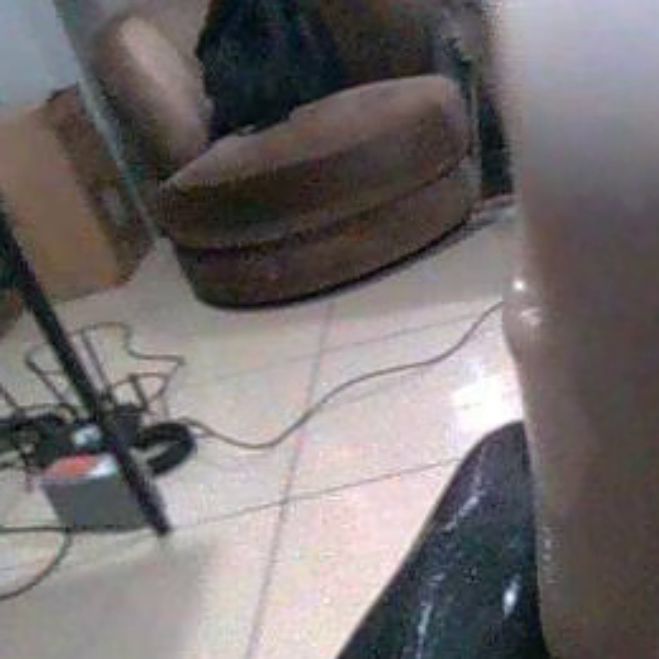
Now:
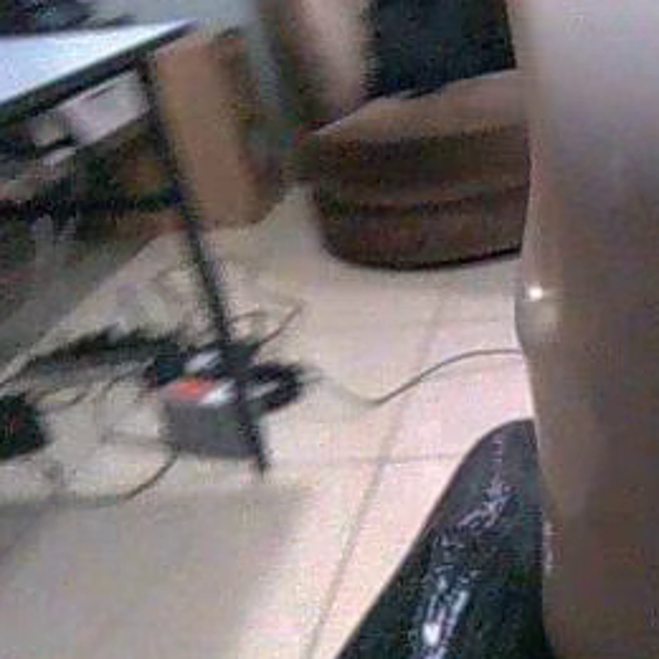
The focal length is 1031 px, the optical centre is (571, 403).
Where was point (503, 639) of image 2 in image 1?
on the gripper
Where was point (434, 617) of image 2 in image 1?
on the gripper
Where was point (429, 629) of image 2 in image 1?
on the gripper
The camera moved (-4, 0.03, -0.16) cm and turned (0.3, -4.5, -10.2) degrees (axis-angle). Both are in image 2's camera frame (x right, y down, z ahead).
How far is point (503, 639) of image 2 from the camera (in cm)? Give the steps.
Match in image 1: it moves with the camera, so can't triangulate
Estimated depth ≈ 6.4 cm
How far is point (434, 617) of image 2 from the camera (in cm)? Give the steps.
Match in image 1: it moves with the camera, so can't triangulate
Estimated depth ≈ 6.6 cm
